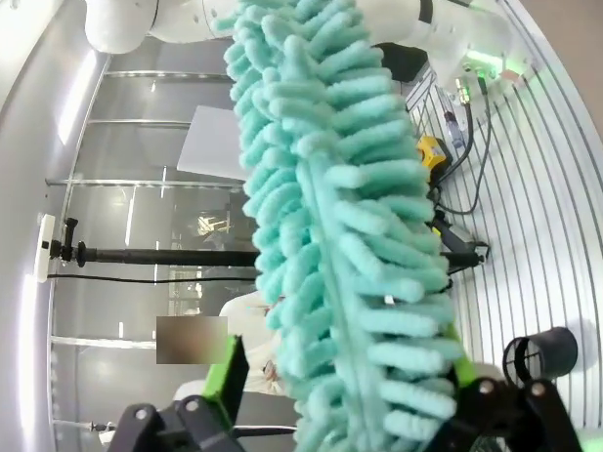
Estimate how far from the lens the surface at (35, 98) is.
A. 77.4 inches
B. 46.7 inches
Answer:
A.
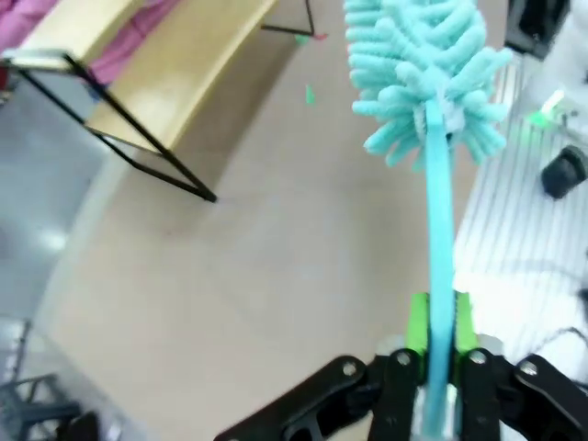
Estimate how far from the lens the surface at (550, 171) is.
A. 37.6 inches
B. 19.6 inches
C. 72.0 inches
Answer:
B.
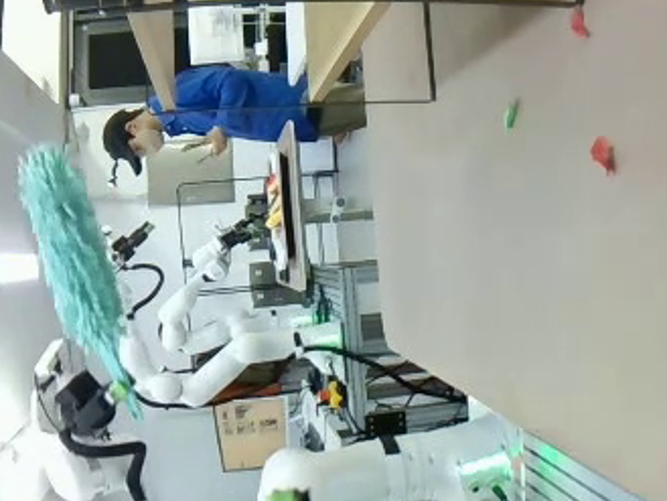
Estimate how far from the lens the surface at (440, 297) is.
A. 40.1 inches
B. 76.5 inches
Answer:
A.
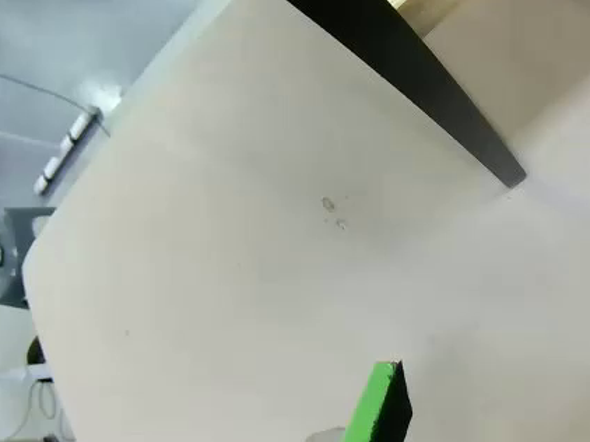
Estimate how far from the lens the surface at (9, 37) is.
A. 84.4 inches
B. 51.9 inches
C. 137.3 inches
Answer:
A.
